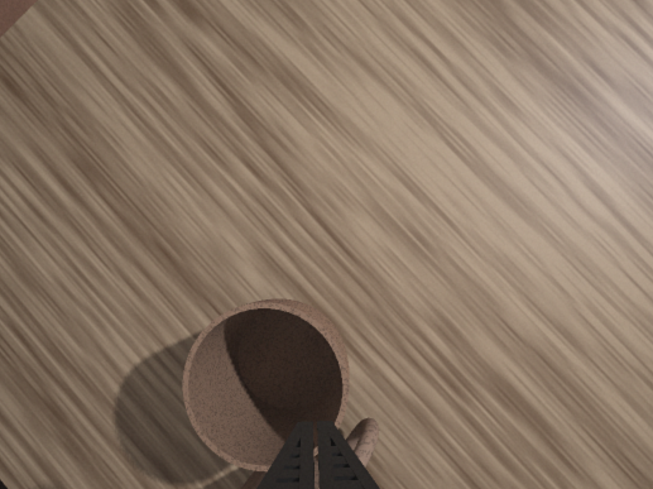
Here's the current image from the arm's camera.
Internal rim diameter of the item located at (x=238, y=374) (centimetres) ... 8.1
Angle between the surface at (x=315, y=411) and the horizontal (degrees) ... 83
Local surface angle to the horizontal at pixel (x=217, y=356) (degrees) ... 86
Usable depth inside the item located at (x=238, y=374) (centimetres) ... 8.7
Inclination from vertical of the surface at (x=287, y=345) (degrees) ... 90
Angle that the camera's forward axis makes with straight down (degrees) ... 4
